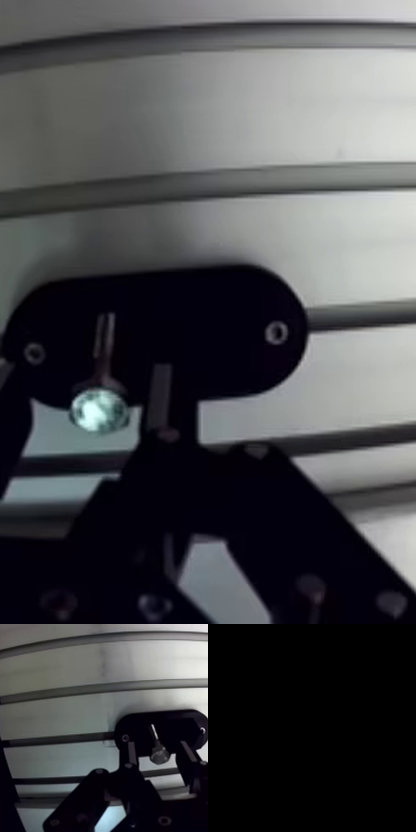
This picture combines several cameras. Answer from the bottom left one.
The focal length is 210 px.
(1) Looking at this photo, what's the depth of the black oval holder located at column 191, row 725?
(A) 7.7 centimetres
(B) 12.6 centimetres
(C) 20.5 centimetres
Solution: C
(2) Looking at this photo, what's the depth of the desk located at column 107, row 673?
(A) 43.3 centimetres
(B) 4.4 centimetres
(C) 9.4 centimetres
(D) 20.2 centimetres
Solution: D
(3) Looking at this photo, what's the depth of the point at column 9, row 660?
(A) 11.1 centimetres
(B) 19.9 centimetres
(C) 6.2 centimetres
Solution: B
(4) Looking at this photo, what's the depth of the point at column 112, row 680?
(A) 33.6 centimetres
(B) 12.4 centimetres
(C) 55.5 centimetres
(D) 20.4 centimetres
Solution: D
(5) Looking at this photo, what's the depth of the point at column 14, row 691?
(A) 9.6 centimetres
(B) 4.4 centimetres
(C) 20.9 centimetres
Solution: C
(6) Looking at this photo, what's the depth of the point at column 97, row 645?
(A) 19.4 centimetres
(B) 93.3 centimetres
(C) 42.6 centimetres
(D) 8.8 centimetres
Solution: A
